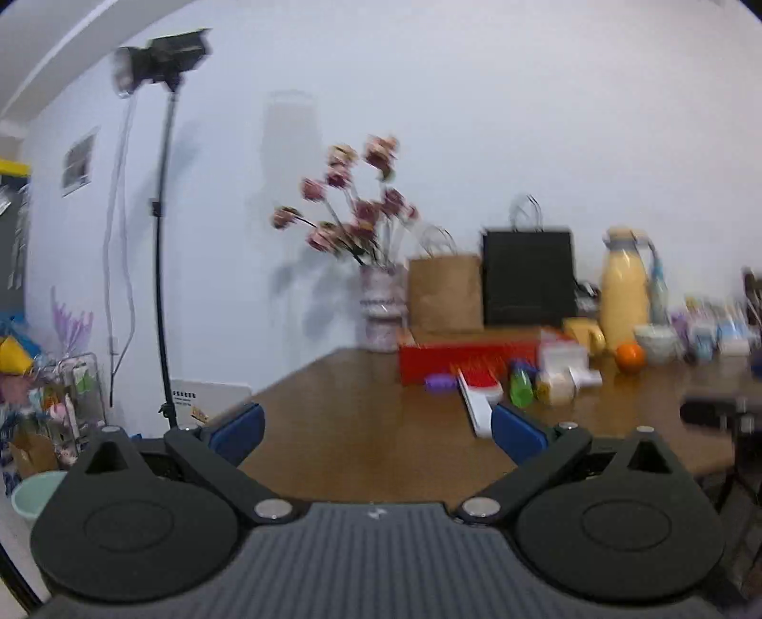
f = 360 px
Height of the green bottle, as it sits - 4 centimeters
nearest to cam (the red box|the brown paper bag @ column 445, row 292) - The red box
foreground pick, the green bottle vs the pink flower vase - The green bottle
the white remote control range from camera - 47 centimeters
